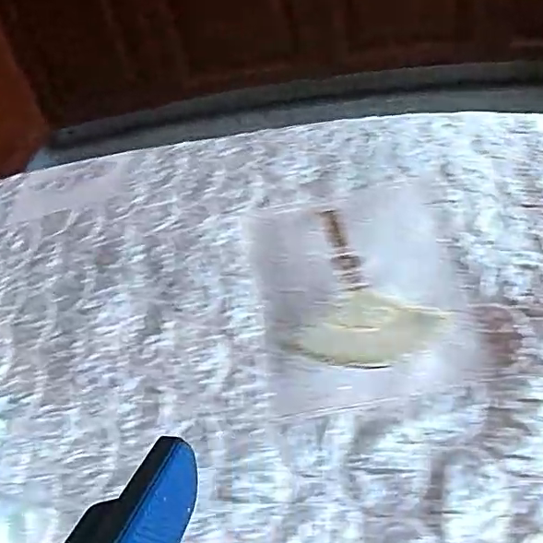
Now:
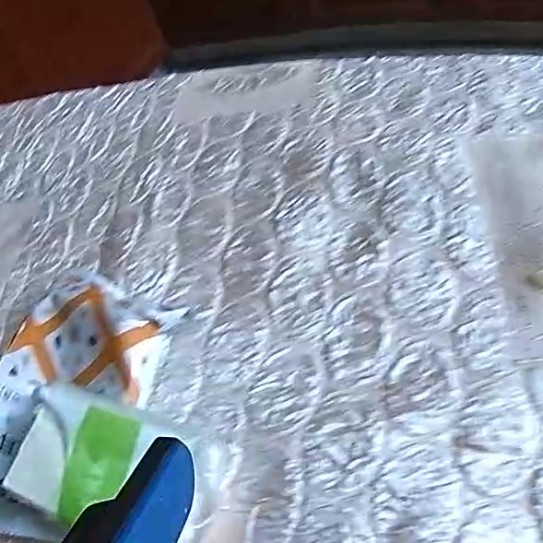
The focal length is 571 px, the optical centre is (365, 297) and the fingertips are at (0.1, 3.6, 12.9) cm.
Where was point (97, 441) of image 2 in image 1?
out of view
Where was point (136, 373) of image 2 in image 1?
out of view
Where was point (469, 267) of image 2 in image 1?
[239, 337]
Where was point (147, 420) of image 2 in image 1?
out of view
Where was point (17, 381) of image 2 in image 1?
out of view
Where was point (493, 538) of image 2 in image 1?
out of view
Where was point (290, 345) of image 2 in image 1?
[93, 420]
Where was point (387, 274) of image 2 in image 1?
[170, 350]
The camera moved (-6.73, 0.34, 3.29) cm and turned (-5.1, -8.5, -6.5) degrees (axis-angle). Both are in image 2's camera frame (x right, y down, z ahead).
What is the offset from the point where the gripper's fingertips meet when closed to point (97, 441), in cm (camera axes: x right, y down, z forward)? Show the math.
Match in image 1: out of view, so can't triangulate
Depth ≈ 18.5 cm
Right of the camera ≈ -9.7 cm
Down from the camera ≈ 5.2 cm
Offset = (right, down, depth) - fingertips = (-9.7, 5.2, 18.5) - (0.1, 3.6, 12.9) = (-9.8, 1.6, 5.6) cm
Would the fingertips close on that exact spot? no
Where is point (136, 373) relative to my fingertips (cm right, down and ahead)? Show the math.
Match in image 1: out of view, so can't triangulate
Depth ≈ 22.0 cm
Right of the camera ≈ -9.4 cm
Down from the camera ≈ 3.1 cm
Offset = (right, down, depth) - fingertips = (-9.4, 3.1, 22.0) - (0.1, 3.6, 12.9) = (-9.5, -0.5, 9.1) cm
Would the fingertips close on that exact spot? no
